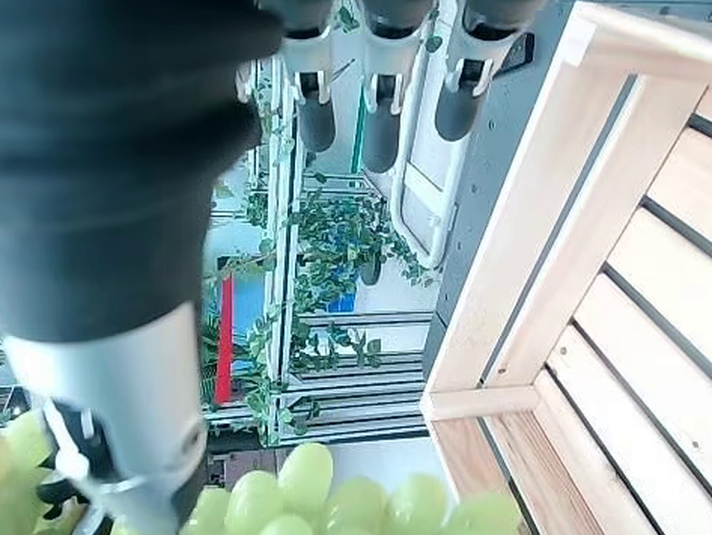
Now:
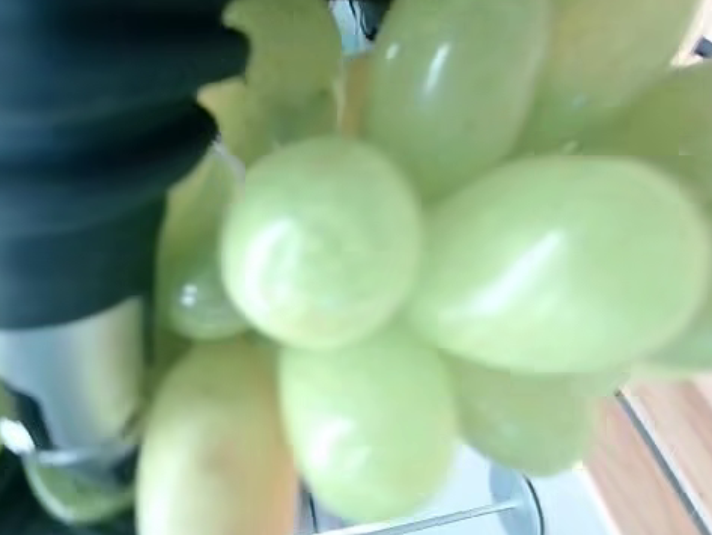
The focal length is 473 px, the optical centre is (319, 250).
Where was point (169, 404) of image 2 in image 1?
out of view
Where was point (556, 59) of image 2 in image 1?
out of view
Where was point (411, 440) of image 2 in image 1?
out of view
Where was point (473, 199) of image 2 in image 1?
out of view
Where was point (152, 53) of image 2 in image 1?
on the gripper
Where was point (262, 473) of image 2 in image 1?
out of view
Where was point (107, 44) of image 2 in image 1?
on the gripper
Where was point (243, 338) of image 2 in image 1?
out of view
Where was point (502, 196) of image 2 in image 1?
out of view
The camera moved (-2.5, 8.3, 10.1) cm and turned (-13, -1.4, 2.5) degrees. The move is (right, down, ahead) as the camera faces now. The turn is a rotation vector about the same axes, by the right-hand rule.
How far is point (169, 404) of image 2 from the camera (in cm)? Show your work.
Same point in image 1: out of view, so can't triangulate
Depth: about 6.9 cm
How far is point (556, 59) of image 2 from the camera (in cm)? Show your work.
Same point in image 1: out of view, so can't triangulate
Depth: about 6.7 cm
